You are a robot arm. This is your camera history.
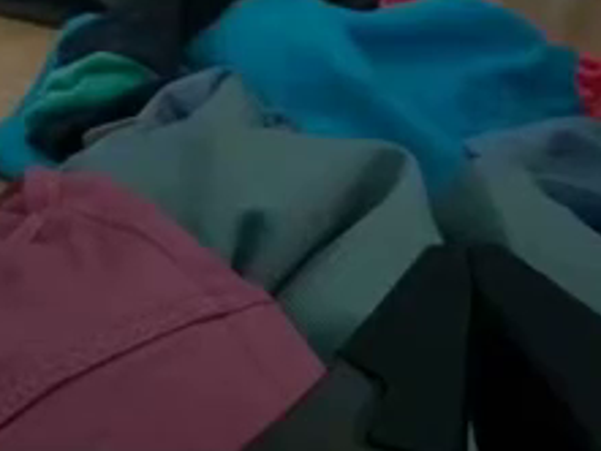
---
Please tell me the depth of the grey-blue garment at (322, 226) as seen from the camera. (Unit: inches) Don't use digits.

seven inches

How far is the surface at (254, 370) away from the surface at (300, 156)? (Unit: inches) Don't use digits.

two inches

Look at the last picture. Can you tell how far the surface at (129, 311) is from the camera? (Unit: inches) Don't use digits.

six inches

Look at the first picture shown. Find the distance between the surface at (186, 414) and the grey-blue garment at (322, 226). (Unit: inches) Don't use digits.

two inches

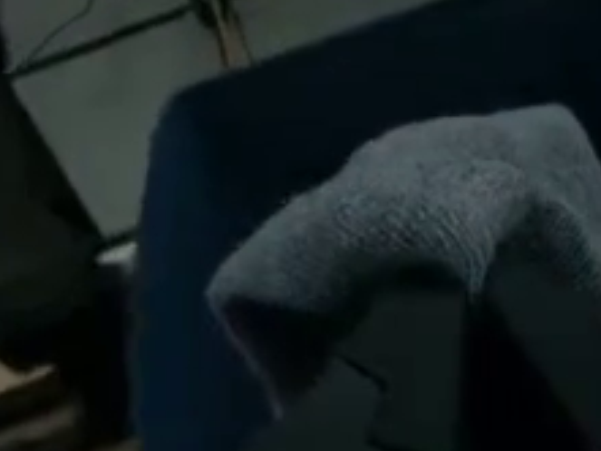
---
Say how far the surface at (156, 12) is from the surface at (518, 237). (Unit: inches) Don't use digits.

ninety inches

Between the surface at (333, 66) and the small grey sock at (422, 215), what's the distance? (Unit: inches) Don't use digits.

fifteen inches

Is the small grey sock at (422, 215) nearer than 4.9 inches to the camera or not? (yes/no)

yes

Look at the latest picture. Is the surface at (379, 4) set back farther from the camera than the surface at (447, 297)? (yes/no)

yes

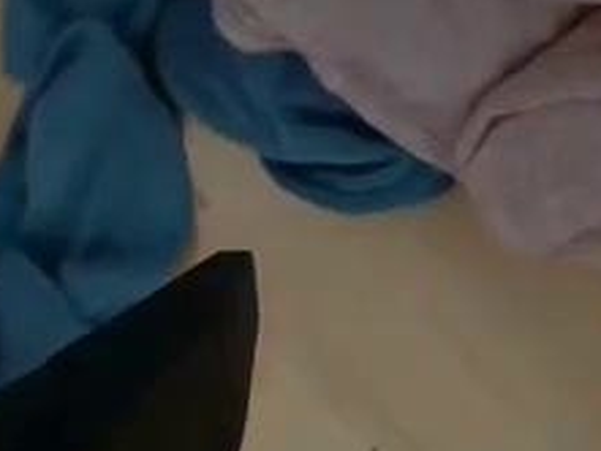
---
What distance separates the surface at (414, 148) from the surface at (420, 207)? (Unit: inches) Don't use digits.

two inches

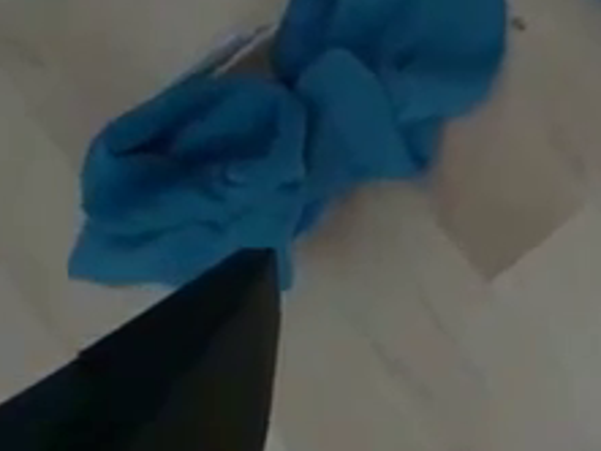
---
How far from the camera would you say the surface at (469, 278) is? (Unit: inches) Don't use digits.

eleven inches

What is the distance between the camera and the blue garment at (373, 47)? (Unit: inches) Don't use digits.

ten inches

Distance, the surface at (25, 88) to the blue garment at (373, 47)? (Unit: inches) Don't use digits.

five inches

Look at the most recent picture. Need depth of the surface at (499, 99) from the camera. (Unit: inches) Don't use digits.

eleven inches

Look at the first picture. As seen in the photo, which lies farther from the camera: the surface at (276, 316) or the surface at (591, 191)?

the surface at (591, 191)

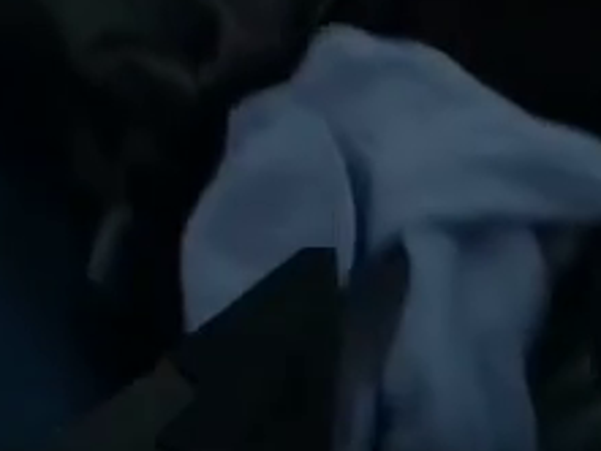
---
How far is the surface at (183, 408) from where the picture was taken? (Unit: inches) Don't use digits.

three inches

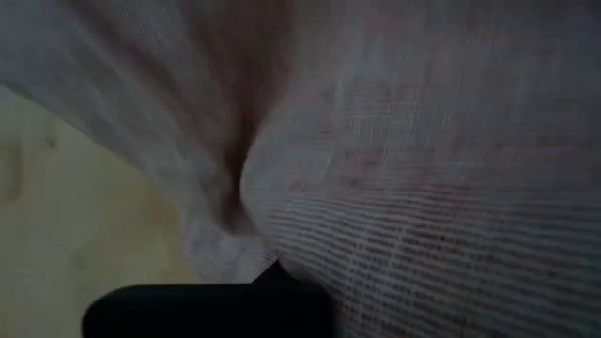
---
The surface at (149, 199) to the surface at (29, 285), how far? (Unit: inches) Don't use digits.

five inches

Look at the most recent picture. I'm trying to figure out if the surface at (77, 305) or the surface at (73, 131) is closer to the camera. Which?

the surface at (77, 305)

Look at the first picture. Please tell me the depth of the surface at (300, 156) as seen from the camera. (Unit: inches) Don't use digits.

seven inches

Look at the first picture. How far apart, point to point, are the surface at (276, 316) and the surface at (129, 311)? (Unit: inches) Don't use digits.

one inch

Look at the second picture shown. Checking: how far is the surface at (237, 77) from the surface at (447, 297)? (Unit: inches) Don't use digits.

fifteen inches

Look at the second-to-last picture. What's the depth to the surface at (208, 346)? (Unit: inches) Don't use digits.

three inches

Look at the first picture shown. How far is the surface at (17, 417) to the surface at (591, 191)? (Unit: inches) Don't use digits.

nine inches

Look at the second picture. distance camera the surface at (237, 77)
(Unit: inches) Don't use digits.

eighteen inches

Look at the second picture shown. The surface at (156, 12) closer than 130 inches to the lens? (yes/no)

yes

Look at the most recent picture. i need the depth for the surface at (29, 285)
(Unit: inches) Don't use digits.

ten inches

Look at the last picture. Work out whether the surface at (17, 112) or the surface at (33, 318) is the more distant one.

the surface at (17, 112)

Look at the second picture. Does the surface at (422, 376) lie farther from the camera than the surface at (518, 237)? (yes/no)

no

